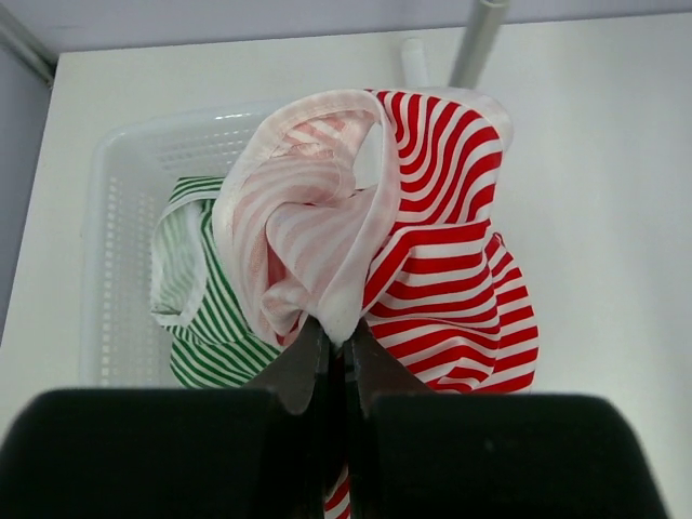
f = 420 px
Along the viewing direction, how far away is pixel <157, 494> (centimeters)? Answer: 3.1 cm
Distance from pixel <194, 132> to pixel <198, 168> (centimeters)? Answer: 5.4 cm
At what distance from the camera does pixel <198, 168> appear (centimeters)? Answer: 49.0 cm
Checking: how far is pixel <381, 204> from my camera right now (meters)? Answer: 0.134 m
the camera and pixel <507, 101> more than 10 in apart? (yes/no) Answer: Yes
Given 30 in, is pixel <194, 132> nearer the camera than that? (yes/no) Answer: Yes
